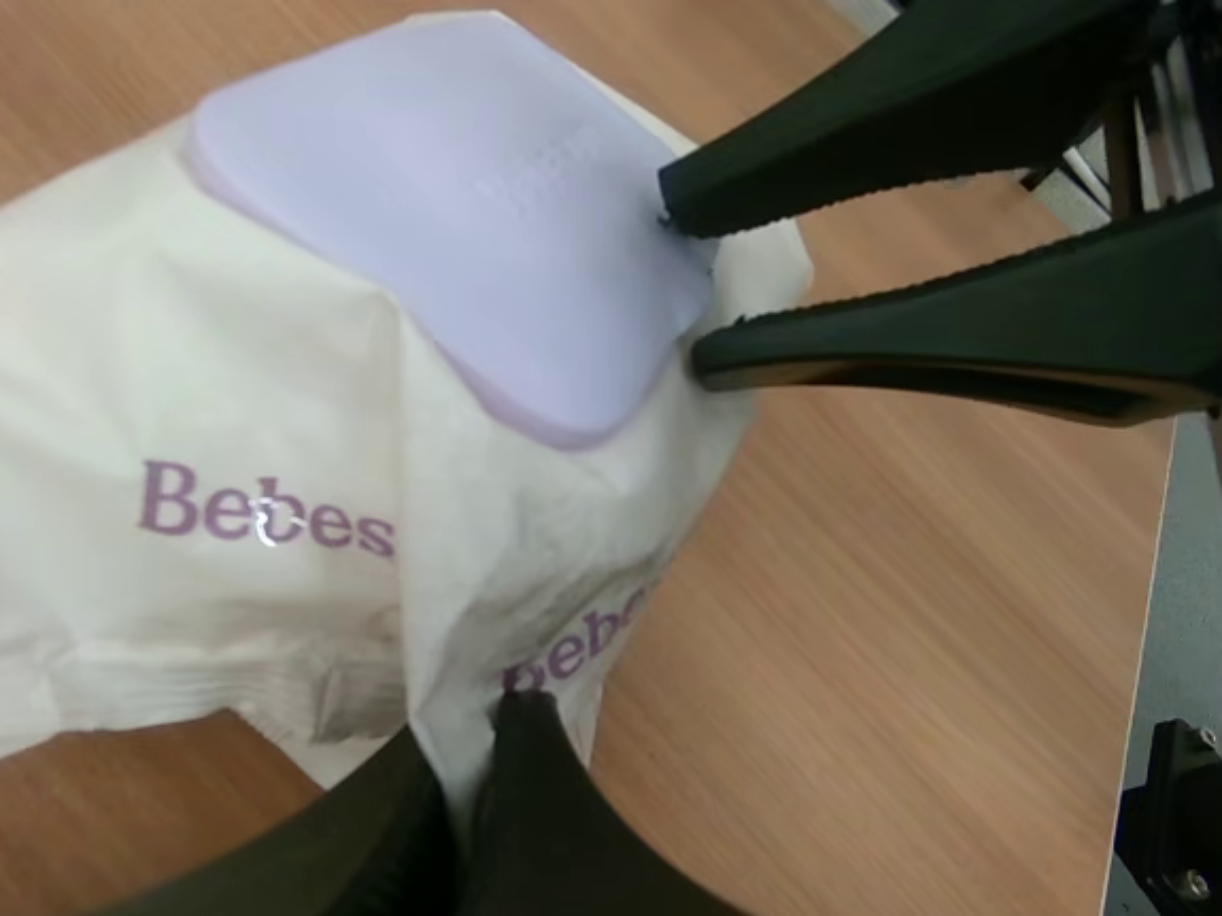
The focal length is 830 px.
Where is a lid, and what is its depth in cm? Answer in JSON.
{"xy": [449, 200], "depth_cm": 13.1}
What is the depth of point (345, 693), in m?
0.132
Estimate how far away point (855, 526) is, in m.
0.263
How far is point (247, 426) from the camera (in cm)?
12.0
